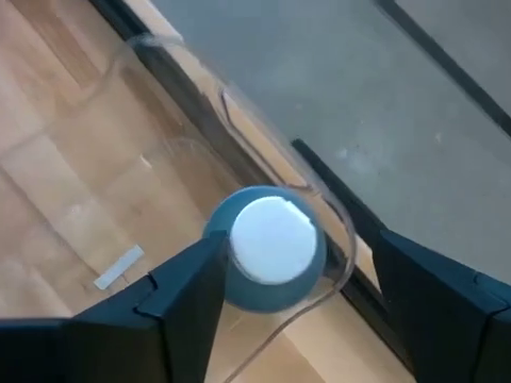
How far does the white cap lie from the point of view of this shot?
108 mm

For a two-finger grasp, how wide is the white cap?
26 mm

